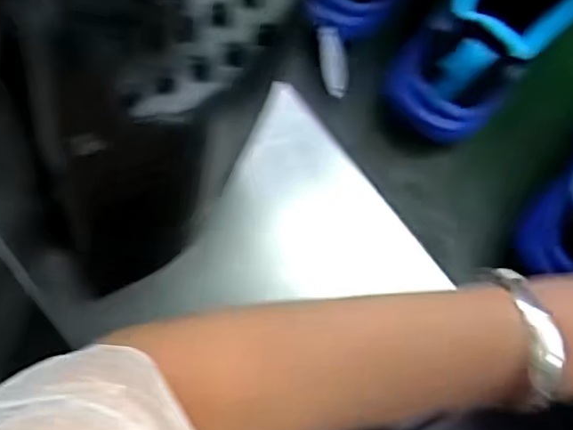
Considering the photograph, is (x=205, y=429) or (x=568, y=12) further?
(x=568, y=12)

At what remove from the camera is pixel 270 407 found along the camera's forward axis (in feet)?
0.810

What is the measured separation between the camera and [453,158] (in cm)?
53.1

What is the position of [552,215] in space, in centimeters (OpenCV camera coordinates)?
(18.0, 0.5, 48.8)

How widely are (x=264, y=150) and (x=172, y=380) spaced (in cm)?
26.2

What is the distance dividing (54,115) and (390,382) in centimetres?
16.4

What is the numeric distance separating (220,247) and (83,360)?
0.857 feet

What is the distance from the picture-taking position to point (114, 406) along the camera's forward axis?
20.9 centimetres

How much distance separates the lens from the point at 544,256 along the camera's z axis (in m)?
0.477

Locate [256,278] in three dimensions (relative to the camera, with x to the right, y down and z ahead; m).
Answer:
(-0.025, 0.051, 0.499)

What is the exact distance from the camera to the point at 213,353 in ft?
0.824

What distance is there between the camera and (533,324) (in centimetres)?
24.5

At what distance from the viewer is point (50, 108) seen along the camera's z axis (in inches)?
9.15

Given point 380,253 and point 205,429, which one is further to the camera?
point 380,253

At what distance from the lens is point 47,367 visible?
226 millimetres

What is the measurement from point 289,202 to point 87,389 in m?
0.293

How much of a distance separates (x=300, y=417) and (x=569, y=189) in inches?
12.43

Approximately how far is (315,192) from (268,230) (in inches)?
1.75

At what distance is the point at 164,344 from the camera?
25.4 centimetres

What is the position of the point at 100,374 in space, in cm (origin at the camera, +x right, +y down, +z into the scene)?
(-7.0, 6.0, 22.4)
